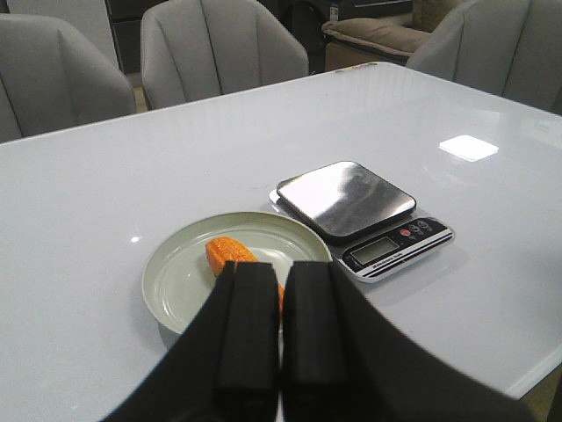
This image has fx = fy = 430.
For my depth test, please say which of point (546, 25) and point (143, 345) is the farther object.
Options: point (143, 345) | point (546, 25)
point (546, 25)
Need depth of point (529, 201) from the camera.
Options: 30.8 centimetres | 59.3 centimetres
59.3 centimetres
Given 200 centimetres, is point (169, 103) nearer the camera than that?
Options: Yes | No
Yes
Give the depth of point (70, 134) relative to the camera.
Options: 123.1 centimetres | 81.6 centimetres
81.6 centimetres
